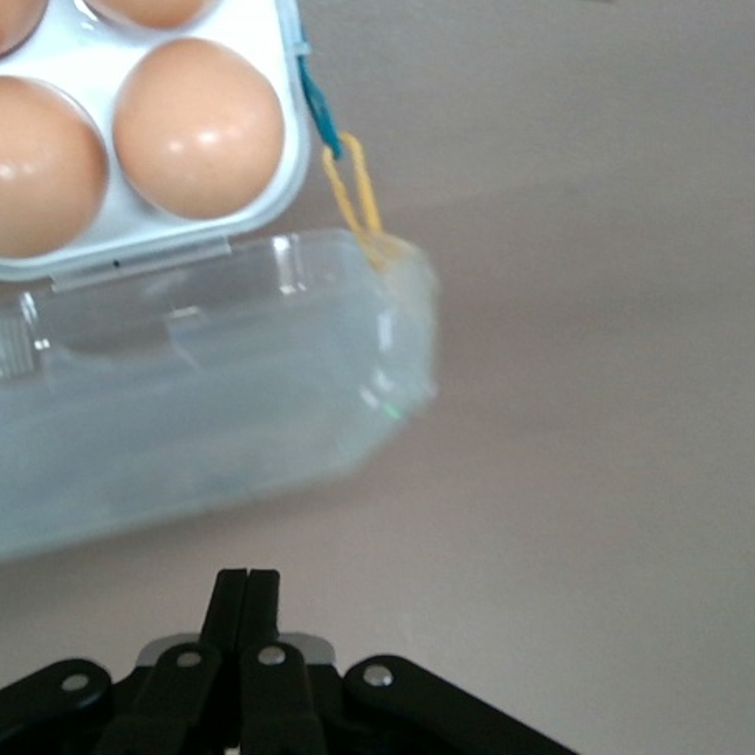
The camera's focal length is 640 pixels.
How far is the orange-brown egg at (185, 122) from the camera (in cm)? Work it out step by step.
Actual size ≈ 4.1 cm
Edges: (122, 91), (276, 168)
Apparent size = √((276 − 122)² + (168 − 91)²) = 172 px
Depth = focal length × actual size / apparent size = 640 × 4.1 / 172 = 15.3 cm
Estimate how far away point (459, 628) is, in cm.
29.7
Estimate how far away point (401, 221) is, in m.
0.219
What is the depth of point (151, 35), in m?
0.155
